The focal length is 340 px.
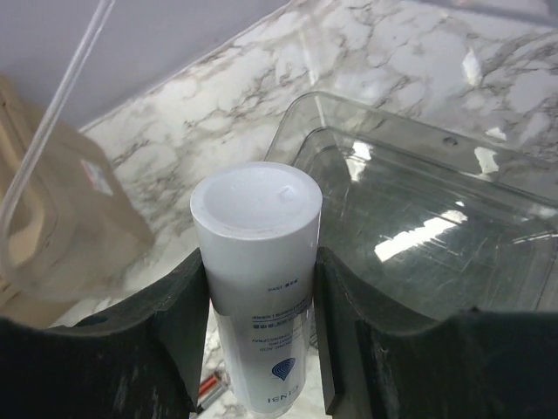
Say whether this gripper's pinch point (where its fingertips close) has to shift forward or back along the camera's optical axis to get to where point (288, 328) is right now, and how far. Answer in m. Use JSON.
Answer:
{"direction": "back", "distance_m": 0.018}

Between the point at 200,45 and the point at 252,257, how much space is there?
0.485 meters

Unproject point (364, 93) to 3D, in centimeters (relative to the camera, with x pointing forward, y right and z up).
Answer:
(42.7, 10.4, 14.8)

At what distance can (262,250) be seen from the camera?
0.103m

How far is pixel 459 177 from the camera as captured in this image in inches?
14.90

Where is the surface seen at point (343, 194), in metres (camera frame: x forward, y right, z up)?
(0.410, 0.073, 0.021)

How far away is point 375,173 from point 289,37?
0.229 m

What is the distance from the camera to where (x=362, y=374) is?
67 mm

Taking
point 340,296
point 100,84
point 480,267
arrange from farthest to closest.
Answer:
point 100,84 > point 480,267 > point 340,296

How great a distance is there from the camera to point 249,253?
0.340ft

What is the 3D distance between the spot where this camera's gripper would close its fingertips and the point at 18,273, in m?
0.270

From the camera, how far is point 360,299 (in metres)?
0.087

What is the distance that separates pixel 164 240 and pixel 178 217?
0.036 metres

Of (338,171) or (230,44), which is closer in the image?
(338,171)

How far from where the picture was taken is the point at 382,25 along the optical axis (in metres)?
0.438

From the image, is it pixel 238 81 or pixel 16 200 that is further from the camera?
pixel 238 81

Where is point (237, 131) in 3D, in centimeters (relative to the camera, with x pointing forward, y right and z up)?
(46.7, -6.0, 11.0)

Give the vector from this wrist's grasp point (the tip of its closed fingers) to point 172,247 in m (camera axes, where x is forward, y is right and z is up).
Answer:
(0.311, -0.142, -0.028)

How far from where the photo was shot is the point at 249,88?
474 millimetres

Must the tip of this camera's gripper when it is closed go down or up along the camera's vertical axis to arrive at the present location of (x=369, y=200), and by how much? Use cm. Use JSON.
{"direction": "up", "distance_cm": 3.3}

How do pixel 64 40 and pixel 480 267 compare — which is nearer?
pixel 480 267

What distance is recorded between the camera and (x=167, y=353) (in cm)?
8.0

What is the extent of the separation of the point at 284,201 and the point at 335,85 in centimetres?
37.2

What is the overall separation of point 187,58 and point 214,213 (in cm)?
47.7

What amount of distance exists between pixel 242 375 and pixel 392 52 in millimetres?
419

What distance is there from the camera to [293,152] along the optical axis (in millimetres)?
438

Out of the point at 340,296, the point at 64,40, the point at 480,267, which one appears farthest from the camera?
the point at 64,40
